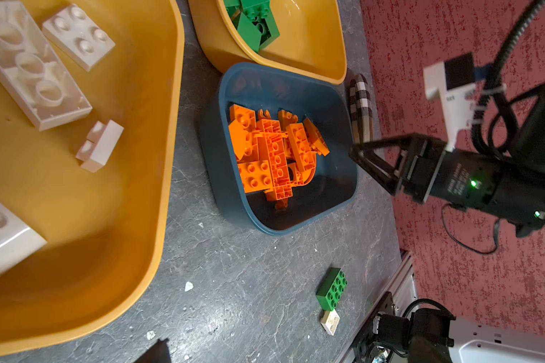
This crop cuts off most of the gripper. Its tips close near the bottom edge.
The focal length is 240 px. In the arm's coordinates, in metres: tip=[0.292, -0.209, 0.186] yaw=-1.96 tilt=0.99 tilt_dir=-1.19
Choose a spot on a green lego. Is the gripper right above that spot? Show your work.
Green lego: pixel (329, 292)
Spot straight below the gripper: (141, 297)
Error right in the picture ≈ 0.268 m
Error up in the picture ≈ -0.023 m (as if seen from straight overhead; perspective puts the point's pixel above the landing spot)
Picture right, in the arm's axes = (cos(yaw), sin(yaw)) = (cos(-1.96), sin(-1.96)) = (-0.379, -0.925)
Picture up, in the arm's axes = (-sin(yaw), cos(yaw)) = (0.925, -0.379)
Move = error right × picture right + error up × picture up = 0.268 × (-0.379, -0.925) + (-0.023) × (0.925, -0.379) = (-0.123, -0.239) m
New position = tip + move = (0.292, -0.209) + (-0.123, -0.239) = (0.169, -0.448) m
Distance to move = √((-0.123)² + (-0.239)²) = 0.269 m
Lined up (within 0.02 m)? 0.269 ≥ 0.02, so no
